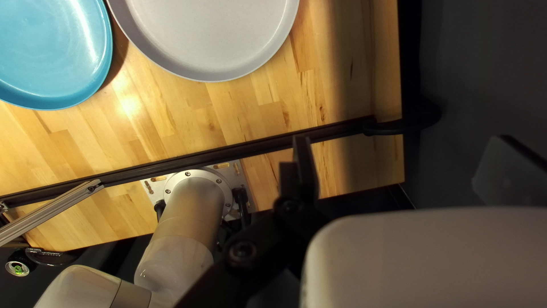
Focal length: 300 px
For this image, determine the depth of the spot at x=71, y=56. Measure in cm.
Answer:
44 cm
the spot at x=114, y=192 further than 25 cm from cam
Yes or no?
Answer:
Yes
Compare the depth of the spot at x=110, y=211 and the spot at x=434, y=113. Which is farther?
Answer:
The spot at x=110, y=211
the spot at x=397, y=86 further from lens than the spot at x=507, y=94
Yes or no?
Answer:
Yes
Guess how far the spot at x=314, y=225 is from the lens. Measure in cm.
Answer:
9 cm
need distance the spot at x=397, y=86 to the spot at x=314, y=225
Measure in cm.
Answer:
44 cm
